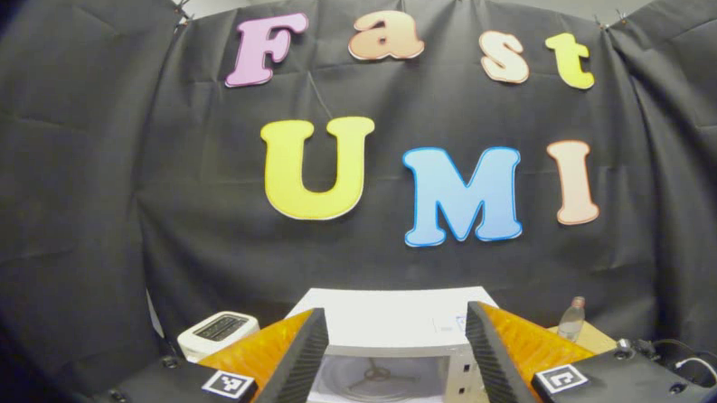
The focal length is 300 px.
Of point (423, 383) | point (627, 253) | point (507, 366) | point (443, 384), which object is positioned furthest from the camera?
point (627, 253)

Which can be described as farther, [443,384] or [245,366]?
[443,384]

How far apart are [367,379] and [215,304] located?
552 mm

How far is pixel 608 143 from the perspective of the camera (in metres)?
0.731

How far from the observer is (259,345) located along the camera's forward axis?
111mm

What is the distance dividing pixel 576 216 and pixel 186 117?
4.495 ft

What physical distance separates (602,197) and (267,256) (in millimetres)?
1118

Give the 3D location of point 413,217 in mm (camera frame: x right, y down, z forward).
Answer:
(157, 53, 815)

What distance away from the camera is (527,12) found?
0.765 m

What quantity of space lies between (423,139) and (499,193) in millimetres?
293

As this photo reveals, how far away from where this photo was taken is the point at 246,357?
0.098 meters

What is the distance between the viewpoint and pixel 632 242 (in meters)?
0.670

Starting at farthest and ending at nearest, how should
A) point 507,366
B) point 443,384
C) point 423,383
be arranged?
1. point 423,383
2. point 443,384
3. point 507,366

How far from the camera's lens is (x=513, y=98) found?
780mm

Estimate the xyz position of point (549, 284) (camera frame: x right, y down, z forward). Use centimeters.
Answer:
(59.4, 31.7, 74.2)

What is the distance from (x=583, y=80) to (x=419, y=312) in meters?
1.056

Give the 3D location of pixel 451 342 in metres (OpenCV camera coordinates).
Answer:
(0.140, 0.262, 0.397)

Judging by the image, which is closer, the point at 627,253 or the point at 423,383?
the point at 423,383

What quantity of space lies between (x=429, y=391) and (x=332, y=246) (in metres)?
0.514

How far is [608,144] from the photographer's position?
0.731 m

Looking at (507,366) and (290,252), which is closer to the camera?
(507,366)

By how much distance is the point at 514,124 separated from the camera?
0.781 m

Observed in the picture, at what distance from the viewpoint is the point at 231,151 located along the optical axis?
845mm
